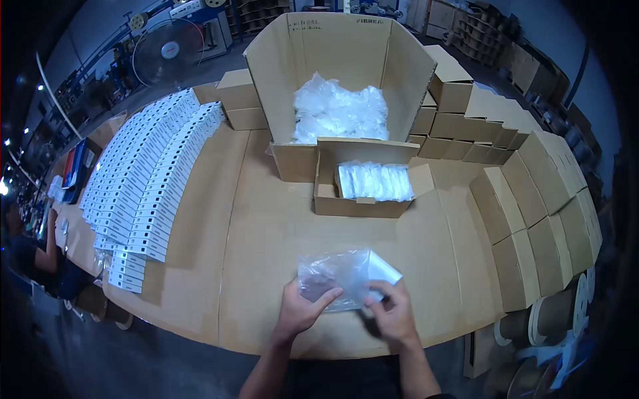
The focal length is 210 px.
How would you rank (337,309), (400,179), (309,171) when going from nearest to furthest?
1. (337,309)
2. (400,179)
3. (309,171)

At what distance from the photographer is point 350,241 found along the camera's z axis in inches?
18.86

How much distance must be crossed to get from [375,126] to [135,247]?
0.760 metres

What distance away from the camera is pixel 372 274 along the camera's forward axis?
12.69 inches

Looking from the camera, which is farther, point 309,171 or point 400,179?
point 309,171

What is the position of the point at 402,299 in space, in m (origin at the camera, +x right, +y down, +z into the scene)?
(0.148, 0.167, 0.292)

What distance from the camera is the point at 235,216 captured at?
520mm

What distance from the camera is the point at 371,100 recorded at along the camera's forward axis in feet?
1.829

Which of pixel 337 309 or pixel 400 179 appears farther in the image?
pixel 400 179

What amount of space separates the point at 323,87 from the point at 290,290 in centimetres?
53.1

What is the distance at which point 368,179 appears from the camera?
1.449ft

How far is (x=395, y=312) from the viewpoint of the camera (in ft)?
0.919

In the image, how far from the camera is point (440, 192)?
535 mm

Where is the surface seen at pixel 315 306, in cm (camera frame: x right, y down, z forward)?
(0.1, 17.0, 29.6)

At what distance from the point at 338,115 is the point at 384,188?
0.290 meters

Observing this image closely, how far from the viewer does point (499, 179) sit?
1.424ft

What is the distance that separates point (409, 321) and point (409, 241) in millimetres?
232

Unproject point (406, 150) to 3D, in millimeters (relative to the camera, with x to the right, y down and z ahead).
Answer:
(204, -110, 417)

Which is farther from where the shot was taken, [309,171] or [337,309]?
[309,171]

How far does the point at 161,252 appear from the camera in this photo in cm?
44.5

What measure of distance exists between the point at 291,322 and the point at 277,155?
35.2 cm

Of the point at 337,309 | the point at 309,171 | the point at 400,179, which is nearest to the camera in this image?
the point at 337,309

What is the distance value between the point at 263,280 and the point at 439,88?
0.611 metres
